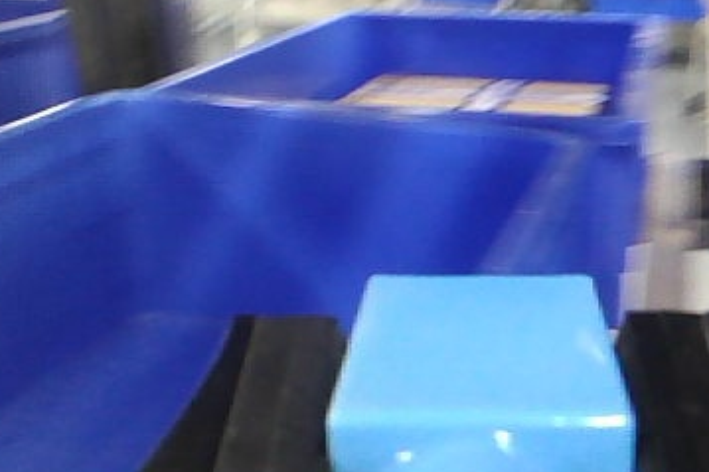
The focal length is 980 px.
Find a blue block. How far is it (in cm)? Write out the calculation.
Location: (482, 419)
Edge pixels: (330, 451), (632, 451)
Apparent span = 632 − 330 = 302 px
True span ≈ 2.8 cm
Distance = focal length × true span ÷ apparent span = 980 × 2.8 ÷ 302 = 9.1 cm
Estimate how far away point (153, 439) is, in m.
0.52
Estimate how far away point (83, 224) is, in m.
0.59
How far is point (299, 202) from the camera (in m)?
0.61
